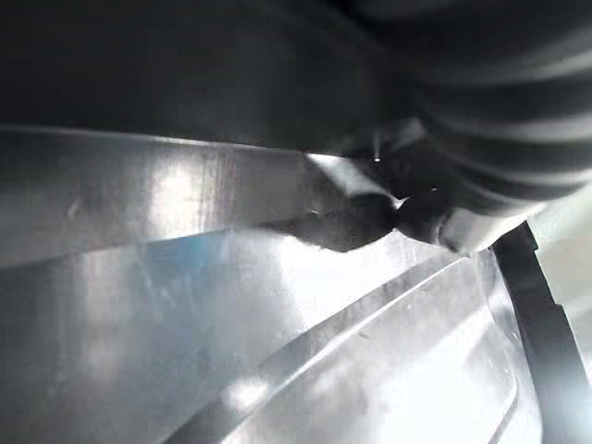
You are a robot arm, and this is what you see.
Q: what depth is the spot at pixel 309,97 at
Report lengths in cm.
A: 7.7
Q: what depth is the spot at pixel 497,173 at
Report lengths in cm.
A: 7.1
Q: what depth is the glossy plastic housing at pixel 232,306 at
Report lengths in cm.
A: 7.9
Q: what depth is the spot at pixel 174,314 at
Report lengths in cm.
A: 6.9
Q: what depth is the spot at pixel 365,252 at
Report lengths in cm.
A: 11.4
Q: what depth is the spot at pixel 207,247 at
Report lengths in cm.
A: 7.7
